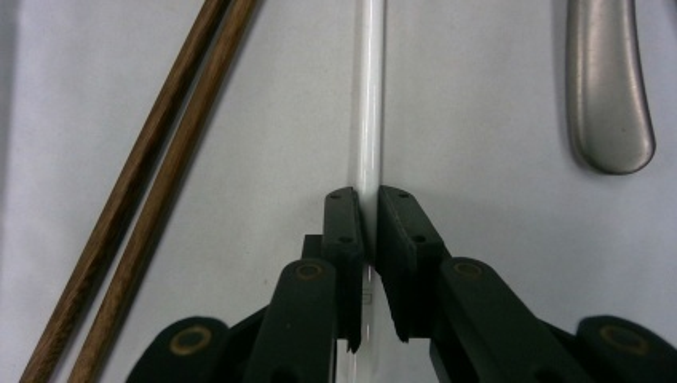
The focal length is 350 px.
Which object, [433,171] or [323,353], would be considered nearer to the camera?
[323,353]

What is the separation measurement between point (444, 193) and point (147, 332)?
0.110 meters

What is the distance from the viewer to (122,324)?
118 mm

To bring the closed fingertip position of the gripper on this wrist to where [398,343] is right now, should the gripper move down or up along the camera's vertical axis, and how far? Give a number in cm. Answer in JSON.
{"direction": "down", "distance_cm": 3.7}

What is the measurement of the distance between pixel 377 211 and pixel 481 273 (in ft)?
0.121

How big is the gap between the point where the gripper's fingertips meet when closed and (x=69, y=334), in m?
0.111

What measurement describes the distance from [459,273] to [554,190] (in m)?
0.062

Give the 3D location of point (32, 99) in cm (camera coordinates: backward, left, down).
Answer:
(-11.4, 10.1, -3.1)

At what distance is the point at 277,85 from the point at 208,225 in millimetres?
50

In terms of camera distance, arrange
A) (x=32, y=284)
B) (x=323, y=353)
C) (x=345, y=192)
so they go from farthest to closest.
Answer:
(x=32, y=284) > (x=345, y=192) > (x=323, y=353)

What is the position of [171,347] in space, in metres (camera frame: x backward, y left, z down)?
(-0.052, 0.025, 0.023)

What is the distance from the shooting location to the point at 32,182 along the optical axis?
0.116 m

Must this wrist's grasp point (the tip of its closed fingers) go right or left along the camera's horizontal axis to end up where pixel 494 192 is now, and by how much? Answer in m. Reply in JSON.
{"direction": "right", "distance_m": 0.038}

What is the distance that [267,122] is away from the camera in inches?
4.31

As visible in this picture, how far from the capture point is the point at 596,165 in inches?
3.88

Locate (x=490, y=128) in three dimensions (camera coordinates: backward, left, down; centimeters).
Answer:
(-10.5, -4.6, -1.9)

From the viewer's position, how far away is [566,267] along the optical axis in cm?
10.7

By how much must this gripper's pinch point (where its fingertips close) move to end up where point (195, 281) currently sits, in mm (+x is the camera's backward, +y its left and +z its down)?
(-2, 57, 22)

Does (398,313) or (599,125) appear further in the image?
(599,125)

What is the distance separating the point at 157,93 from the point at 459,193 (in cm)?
10.1

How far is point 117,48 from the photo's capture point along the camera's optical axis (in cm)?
11.0

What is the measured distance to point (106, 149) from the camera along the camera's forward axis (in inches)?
4.47

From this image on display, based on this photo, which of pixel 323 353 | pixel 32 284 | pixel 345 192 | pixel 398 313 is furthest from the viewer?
pixel 32 284

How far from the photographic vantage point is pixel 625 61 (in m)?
0.096

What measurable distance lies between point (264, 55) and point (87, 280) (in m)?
0.096

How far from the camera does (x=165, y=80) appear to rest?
110 mm
